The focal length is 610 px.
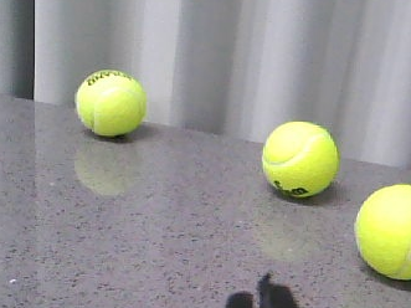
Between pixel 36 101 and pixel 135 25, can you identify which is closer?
pixel 135 25

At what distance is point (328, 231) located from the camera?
0.486 meters

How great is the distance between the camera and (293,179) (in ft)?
1.697

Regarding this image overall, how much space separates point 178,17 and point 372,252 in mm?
347

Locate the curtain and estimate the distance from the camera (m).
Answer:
(353, 8), 0.638 m

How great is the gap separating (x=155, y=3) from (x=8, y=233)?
326 mm

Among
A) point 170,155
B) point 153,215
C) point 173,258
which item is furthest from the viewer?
point 170,155

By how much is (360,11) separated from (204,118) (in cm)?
21.0

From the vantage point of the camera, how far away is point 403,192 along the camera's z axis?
415 millimetres

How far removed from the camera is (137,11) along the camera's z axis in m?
0.683

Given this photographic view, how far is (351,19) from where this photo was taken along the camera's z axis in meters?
0.643

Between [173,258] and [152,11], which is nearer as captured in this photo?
[173,258]

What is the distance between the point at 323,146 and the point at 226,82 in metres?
0.215

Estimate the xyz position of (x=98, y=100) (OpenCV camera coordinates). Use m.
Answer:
(-0.102, -0.052, 0.601)

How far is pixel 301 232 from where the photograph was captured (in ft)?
1.571

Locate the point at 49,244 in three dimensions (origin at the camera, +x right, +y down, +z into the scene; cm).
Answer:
(-10.6, 6.1, 42.5)

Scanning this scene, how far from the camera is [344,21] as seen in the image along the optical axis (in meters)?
0.643

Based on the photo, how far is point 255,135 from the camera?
0.694 metres
